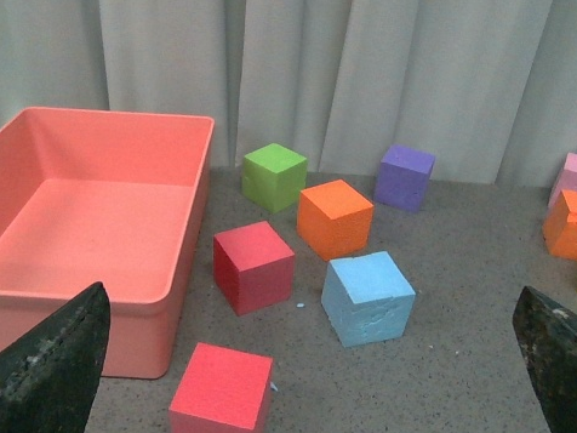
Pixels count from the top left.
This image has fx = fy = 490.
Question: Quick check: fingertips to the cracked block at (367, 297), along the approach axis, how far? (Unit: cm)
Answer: 25.0 centimeters.

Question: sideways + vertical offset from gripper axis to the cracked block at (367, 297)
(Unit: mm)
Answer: Go 81 millimeters to the right and 208 millimeters down.

